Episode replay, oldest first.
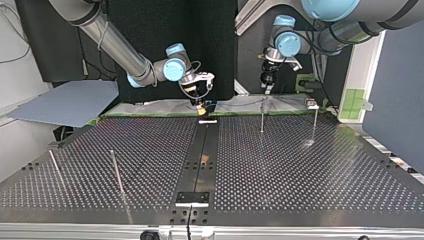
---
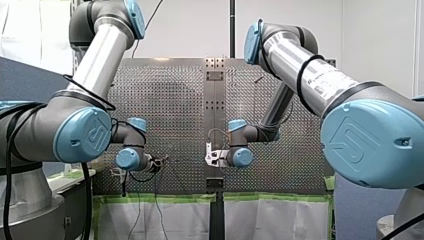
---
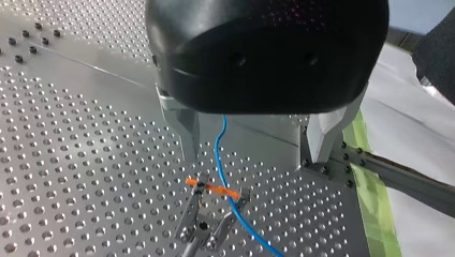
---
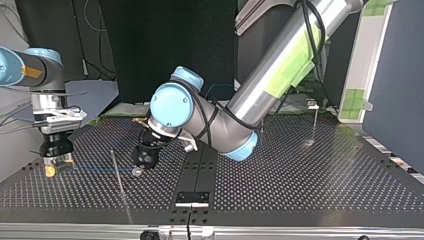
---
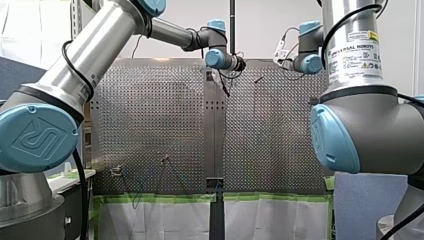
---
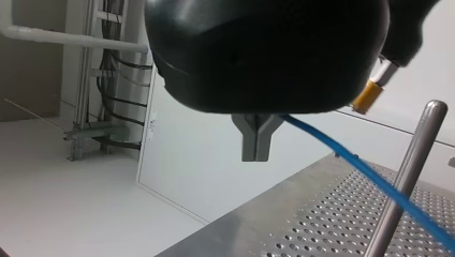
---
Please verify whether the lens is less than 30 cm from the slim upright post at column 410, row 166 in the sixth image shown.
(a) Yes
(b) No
(a)
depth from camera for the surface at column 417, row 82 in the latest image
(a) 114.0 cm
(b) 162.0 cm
(a)
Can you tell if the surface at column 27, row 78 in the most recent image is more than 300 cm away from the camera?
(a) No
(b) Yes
(a)
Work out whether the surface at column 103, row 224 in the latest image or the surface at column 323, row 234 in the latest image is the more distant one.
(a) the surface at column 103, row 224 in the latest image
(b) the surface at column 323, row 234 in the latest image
(a)
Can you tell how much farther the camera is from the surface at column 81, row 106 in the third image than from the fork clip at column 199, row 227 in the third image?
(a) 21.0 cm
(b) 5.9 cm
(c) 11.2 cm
(a)
